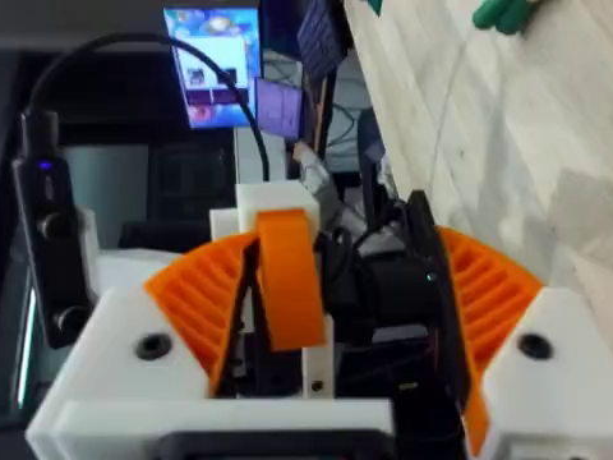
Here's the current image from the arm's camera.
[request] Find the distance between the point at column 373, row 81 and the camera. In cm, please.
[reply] 63.3 cm.
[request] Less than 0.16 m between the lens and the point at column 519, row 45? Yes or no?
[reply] No.
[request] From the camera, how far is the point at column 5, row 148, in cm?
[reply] 249.6 cm.
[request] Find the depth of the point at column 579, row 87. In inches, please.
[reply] 9.6 in.
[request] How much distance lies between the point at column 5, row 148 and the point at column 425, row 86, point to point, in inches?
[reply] 104.1 in.
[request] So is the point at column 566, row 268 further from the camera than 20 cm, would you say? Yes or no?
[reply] Yes.
